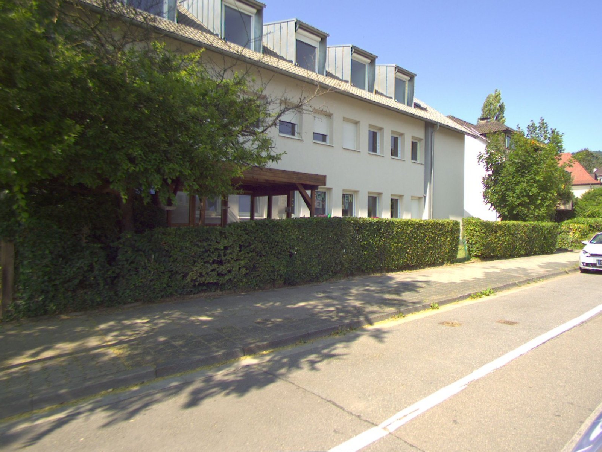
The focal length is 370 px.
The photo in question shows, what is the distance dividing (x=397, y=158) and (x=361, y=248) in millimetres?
9702

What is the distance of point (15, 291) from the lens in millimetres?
5582

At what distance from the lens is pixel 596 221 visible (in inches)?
997

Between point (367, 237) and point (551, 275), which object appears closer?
point (367, 237)

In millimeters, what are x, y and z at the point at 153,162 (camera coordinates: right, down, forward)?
(-2116, -878, 5473)

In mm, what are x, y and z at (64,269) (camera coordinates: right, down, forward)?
(-3548, 637, 5809)

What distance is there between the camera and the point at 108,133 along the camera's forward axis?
5.17m

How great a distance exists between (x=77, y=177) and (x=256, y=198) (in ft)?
22.1

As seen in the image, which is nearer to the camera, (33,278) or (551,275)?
(33,278)

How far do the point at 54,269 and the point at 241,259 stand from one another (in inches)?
120

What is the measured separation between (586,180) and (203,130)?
204 ft

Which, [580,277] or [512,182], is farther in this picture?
[512,182]

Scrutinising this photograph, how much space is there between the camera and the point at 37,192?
305 inches

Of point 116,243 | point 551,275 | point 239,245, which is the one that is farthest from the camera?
point 551,275

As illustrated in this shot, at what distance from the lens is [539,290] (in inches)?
332

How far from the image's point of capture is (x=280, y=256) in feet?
26.5

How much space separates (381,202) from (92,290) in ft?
45.3

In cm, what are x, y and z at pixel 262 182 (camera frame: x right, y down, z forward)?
(-103, -114, 1023)

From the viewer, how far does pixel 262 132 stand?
20.4ft

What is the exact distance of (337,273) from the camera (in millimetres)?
9409

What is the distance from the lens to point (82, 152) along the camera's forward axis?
17.4 feet

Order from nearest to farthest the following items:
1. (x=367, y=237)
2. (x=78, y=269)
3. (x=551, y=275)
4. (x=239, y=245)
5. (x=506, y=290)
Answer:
(x=78, y=269) < (x=239, y=245) < (x=506, y=290) < (x=367, y=237) < (x=551, y=275)

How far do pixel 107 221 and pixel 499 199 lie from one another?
698 inches
